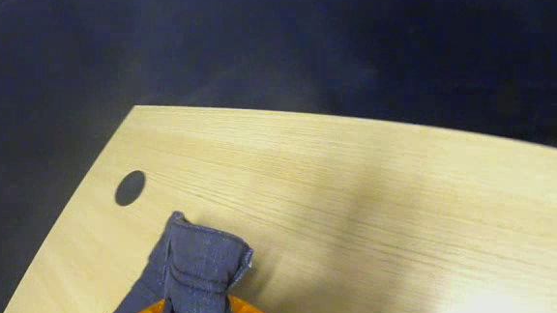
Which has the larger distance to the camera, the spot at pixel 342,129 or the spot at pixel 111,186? the spot at pixel 111,186
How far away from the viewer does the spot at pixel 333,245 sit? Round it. 18 cm
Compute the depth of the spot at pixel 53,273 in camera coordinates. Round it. 26 cm
